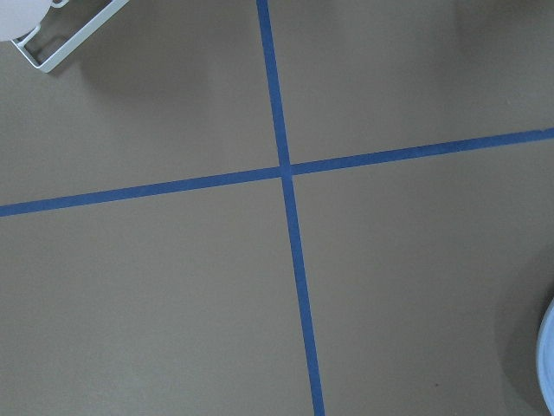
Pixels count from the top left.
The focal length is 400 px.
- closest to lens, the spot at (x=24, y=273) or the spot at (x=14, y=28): The spot at (x=14, y=28)
